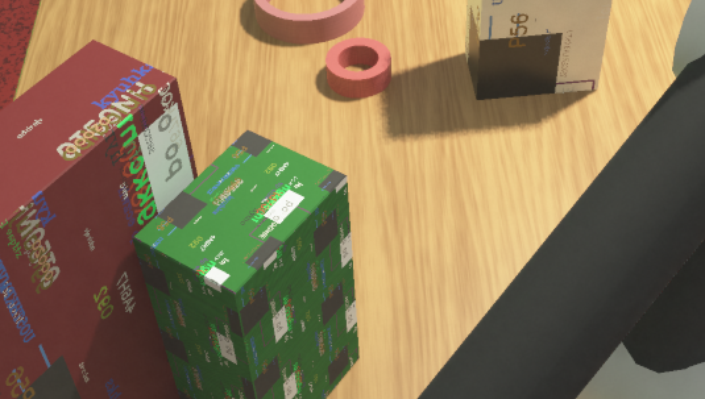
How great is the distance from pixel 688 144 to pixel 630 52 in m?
0.496

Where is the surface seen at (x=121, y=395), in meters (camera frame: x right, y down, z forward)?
(-0.127, 0.108, 0.586)

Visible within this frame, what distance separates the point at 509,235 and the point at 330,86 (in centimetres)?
20.3

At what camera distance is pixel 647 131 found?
1.309 feet

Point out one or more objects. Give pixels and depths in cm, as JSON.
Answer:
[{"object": "box", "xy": [37, 285], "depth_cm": 48.8}]

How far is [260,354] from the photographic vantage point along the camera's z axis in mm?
552

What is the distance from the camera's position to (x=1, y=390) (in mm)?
497

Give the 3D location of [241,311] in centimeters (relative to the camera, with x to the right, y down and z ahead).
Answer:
(-5.3, 5.4, 51.7)

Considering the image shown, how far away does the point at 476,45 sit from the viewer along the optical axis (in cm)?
80.8

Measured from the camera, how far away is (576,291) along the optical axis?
15.09 inches

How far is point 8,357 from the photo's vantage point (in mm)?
491

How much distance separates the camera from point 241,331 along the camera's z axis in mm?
525

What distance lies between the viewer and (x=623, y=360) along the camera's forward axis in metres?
0.471
